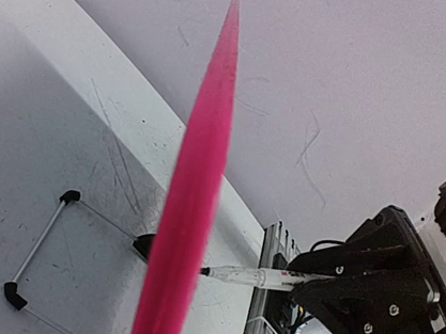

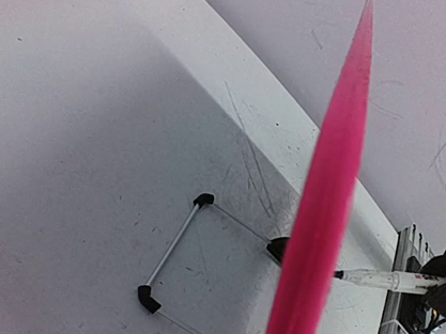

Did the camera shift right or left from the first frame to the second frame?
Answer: left
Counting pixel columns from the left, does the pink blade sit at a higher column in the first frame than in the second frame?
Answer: no
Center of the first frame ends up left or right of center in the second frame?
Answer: right
